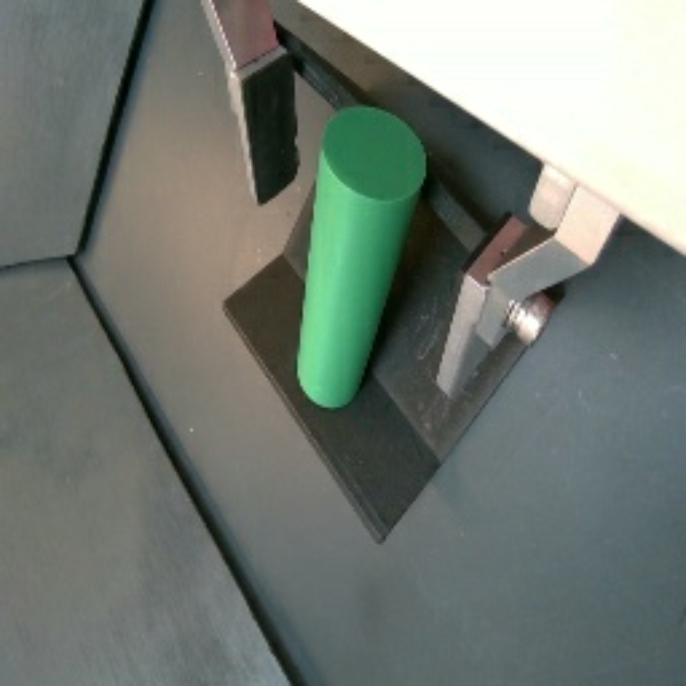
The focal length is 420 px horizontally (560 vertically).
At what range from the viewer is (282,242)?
24.1 cm

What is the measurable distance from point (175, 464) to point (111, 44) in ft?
0.74

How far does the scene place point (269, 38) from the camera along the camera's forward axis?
0.455ft

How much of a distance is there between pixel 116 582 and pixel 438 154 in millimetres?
275

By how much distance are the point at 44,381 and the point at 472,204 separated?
1.054 feet

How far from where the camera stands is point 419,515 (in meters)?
0.21

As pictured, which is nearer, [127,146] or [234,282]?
[234,282]

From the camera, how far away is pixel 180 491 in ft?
0.95

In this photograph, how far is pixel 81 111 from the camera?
0.30 m

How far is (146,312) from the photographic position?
1.028 feet

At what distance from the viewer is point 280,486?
0.26 metres

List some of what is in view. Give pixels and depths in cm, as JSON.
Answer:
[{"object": "green peg", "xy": [352, 269], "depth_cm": 13.6}]

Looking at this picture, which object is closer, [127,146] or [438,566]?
[438,566]

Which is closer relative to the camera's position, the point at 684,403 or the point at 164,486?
the point at 684,403

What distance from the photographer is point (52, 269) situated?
0.35 m

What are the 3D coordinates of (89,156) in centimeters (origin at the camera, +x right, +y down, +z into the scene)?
(-18.6, -10.6, 31.4)

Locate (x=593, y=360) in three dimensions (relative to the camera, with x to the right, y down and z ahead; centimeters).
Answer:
(10.3, 0.5, 16.6)

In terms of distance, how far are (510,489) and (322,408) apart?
0.293 feet
